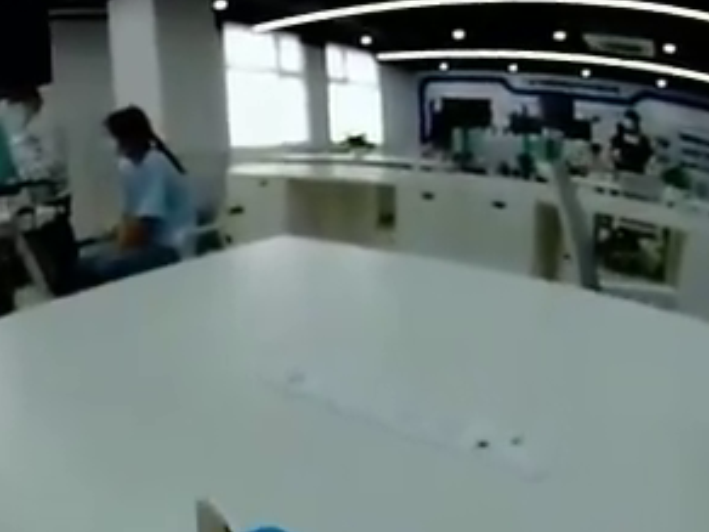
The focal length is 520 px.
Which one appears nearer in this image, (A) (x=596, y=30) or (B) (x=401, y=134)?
(A) (x=596, y=30)

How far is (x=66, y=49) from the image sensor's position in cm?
378.0

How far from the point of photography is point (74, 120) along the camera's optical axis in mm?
3928

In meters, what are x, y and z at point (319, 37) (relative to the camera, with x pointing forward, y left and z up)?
(5.674, 0.274, 2.704)

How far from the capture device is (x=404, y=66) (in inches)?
238.03

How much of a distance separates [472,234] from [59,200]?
6.711ft

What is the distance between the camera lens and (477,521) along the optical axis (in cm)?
31.0

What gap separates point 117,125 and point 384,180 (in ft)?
4.835

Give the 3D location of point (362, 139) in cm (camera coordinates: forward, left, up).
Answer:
(567.3, -14.0, 141.1)

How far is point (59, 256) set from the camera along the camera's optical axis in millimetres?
2137

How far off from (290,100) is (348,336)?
17.642 ft

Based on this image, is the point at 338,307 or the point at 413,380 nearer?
the point at 413,380

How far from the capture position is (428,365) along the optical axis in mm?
541

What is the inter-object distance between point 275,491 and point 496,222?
7.744 feet

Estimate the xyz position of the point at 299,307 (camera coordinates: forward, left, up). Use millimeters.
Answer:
(706, 76, -57)

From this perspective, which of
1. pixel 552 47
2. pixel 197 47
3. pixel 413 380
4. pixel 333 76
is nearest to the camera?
pixel 413 380

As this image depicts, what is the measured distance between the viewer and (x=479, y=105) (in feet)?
17.081

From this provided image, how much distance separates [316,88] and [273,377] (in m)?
5.644

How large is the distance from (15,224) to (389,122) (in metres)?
4.861

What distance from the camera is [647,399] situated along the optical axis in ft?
1.573

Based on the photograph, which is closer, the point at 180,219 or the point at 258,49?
the point at 180,219

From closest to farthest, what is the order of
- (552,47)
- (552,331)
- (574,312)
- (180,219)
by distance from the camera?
(552,331)
(574,312)
(180,219)
(552,47)

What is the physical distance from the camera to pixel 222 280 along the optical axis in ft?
2.700
